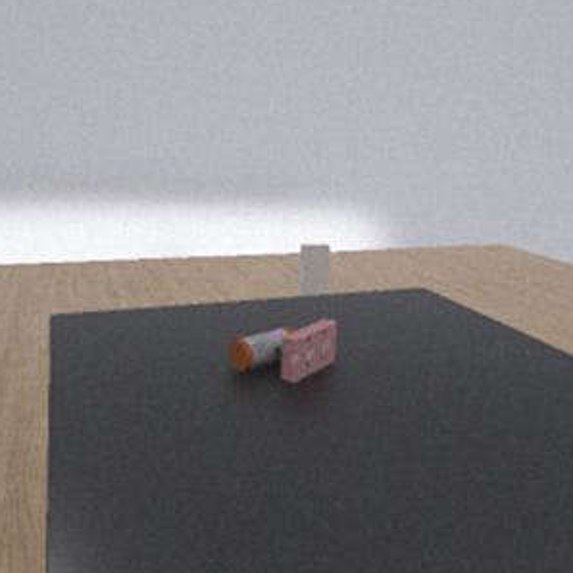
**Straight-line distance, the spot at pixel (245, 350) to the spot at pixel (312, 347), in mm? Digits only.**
125

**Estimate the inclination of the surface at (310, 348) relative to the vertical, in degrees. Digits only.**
0

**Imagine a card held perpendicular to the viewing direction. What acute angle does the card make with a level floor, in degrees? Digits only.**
75

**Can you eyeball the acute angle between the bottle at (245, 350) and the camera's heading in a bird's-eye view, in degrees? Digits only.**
49

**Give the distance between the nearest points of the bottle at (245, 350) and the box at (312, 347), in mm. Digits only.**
33

